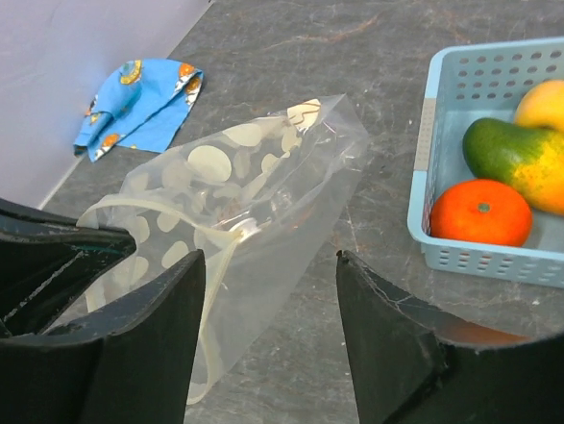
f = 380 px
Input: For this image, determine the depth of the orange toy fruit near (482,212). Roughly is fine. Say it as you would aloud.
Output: thirty centimetres
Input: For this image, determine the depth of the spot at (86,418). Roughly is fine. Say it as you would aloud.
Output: six centimetres
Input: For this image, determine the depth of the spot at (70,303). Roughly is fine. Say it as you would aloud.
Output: twenty centimetres
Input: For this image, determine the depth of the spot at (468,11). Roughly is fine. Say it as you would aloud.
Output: forty-nine centimetres
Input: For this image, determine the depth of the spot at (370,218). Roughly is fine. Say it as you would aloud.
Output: forty centimetres
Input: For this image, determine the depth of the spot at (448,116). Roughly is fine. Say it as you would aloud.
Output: forty-two centimetres
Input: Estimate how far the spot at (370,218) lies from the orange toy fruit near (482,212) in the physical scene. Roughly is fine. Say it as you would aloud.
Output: twelve centimetres
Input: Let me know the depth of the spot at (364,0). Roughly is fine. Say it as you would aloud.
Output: fifty-seven centimetres
